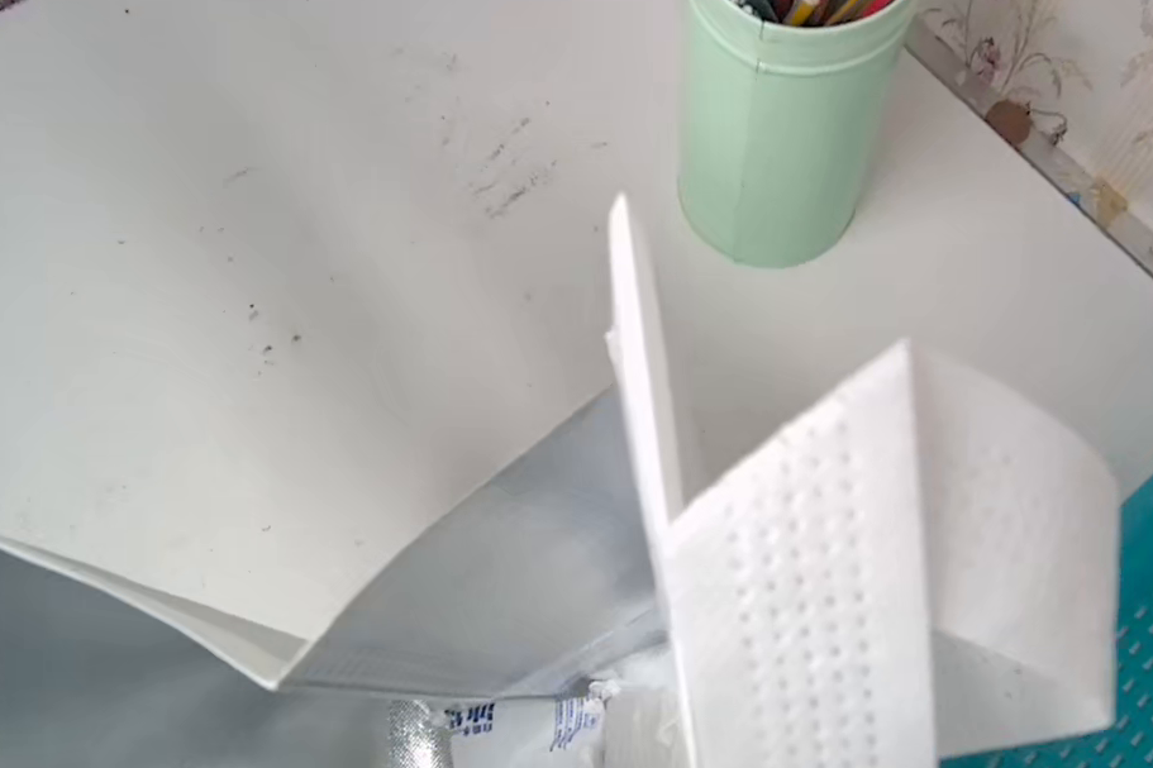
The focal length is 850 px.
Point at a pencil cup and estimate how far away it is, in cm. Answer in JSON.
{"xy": [782, 100], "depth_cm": 37.0}
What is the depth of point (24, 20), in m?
0.515
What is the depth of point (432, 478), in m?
0.431
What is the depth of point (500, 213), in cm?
48.5
